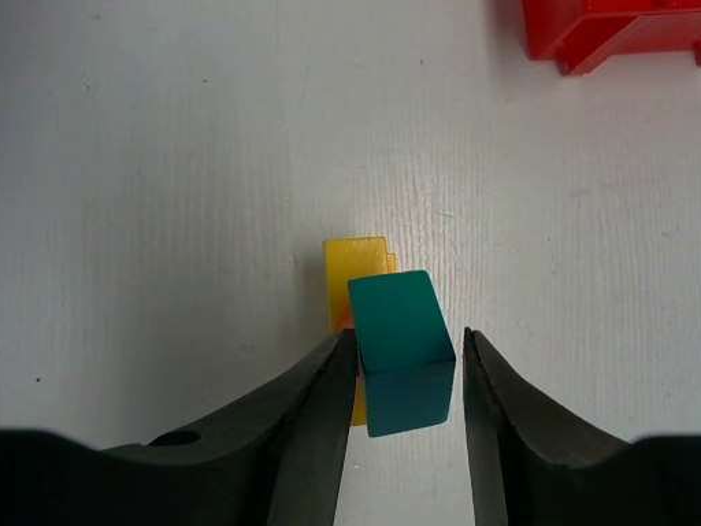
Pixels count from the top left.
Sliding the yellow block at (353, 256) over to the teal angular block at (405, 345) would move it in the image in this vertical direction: down.
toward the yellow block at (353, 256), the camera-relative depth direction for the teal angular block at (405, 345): farther
